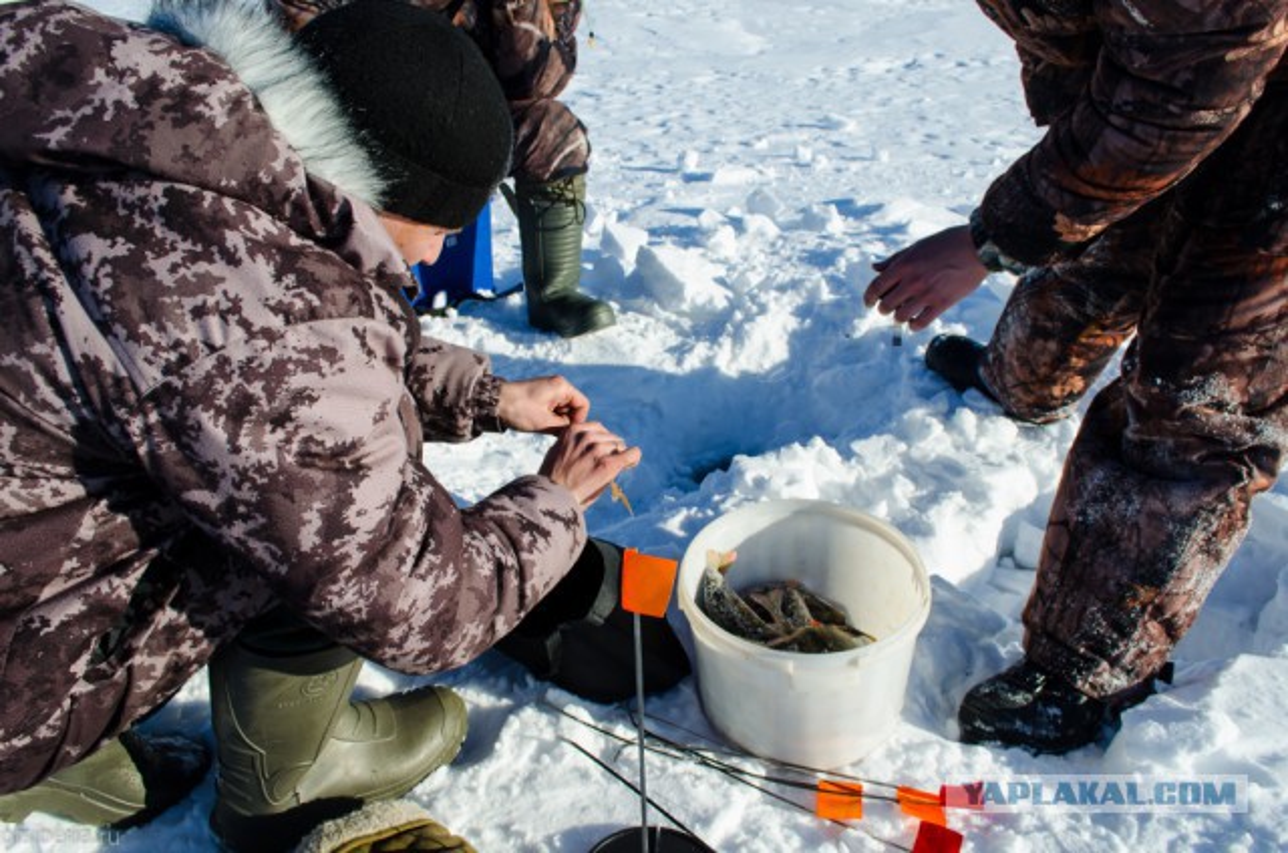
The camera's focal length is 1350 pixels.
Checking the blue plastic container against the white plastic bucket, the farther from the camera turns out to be the blue plastic container.
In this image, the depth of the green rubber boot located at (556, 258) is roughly 8.3 ft.
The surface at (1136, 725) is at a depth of 4.8 ft.
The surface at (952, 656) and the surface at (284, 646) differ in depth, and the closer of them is the surface at (284, 646).
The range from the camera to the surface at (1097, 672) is 5.0 ft.
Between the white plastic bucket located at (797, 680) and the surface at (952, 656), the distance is 1.1 ft.
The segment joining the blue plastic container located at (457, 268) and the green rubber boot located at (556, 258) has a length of 0.8 ft.
